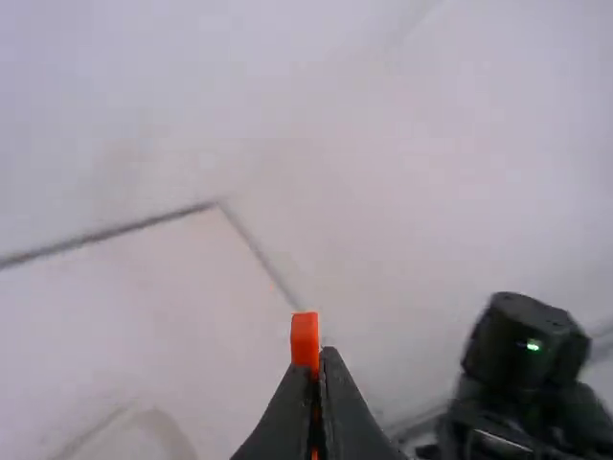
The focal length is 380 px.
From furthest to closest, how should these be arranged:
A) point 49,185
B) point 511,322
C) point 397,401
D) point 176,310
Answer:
1. point 397,401
2. point 176,310
3. point 49,185
4. point 511,322

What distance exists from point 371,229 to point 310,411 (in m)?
0.874

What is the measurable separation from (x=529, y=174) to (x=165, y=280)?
2.541 feet

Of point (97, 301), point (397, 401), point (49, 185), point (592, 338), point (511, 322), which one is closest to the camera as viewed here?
point (511, 322)

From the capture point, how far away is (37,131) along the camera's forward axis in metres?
0.336

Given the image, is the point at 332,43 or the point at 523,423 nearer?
the point at 523,423

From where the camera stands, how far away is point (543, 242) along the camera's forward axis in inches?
31.89

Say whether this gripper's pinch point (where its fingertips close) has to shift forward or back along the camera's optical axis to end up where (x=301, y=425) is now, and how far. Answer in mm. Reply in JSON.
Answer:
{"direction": "back", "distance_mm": 35}

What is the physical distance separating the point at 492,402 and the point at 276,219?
2.555ft

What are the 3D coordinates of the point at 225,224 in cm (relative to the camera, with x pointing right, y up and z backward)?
(-23.3, 2.3, -97.8)

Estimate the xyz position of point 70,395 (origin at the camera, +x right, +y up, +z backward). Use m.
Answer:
(-0.309, -0.204, -0.467)

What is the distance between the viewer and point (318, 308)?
1.019m

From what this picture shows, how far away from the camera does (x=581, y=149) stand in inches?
29.68

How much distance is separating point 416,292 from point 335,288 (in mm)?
207

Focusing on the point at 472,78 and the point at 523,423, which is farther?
the point at 472,78

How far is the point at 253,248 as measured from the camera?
101.1 centimetres

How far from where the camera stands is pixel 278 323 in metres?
0.898

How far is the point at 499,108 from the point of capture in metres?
0.784

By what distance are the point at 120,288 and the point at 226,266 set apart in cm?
28.4

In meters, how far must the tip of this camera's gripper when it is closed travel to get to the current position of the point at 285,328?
0.843

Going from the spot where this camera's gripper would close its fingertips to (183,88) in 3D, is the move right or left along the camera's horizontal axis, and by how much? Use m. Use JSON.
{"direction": "left", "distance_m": 0.153}

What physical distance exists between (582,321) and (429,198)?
0.429 metres

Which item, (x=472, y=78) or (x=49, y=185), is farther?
(x=472, y=78)

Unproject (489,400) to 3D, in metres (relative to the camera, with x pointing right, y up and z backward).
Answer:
(0.134, -0.127, -0.284)

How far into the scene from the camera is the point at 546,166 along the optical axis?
2.555ft

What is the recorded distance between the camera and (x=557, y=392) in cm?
28.3

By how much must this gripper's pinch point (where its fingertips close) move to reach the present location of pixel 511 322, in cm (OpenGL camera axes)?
(14.3, -3.0, -17.6)
